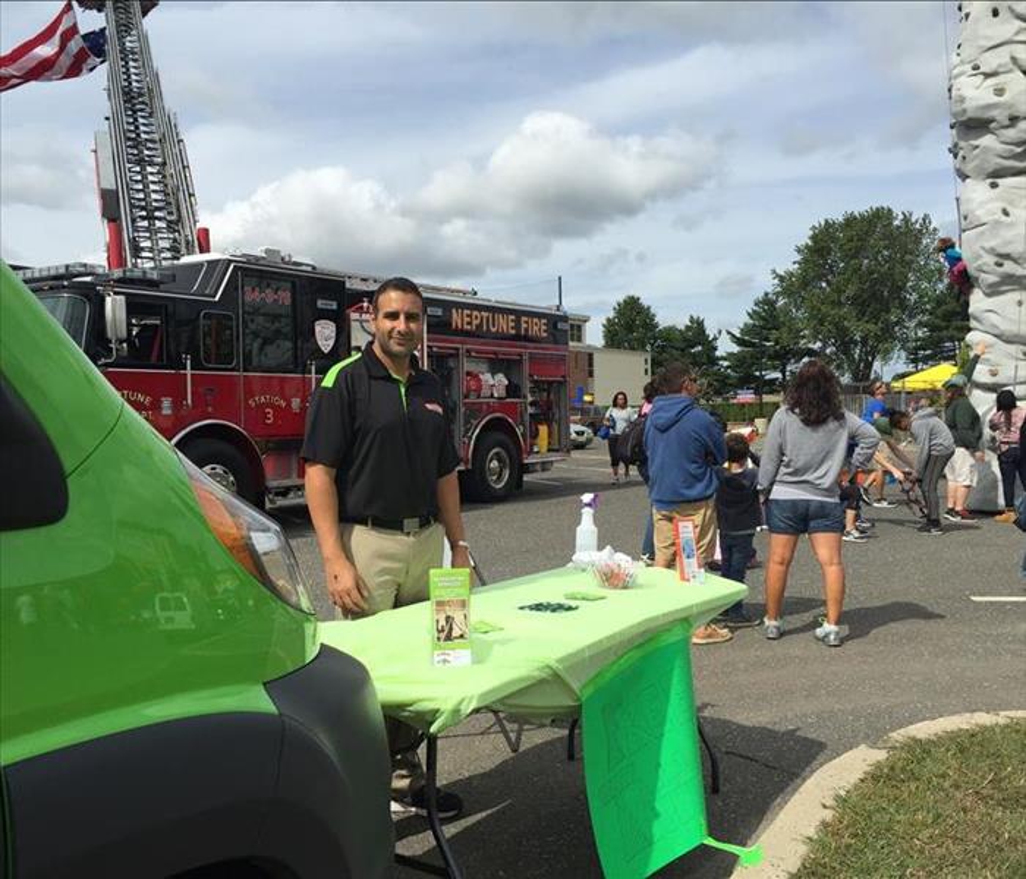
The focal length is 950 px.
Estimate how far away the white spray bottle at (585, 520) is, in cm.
409.4
